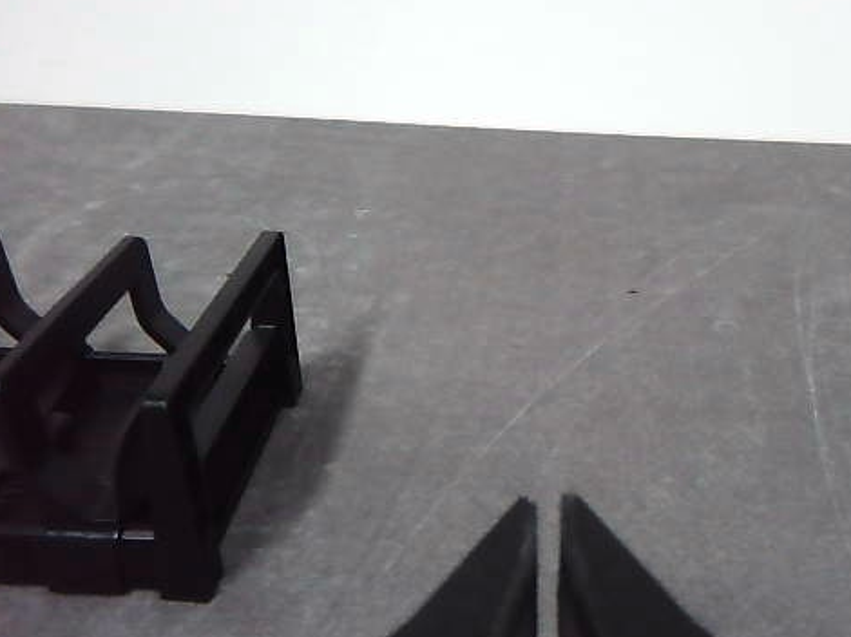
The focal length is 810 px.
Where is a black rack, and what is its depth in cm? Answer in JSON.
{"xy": [62, 511], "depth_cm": 25.4}
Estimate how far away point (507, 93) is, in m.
0.689
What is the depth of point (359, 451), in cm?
33.1
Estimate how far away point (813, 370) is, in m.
0.403
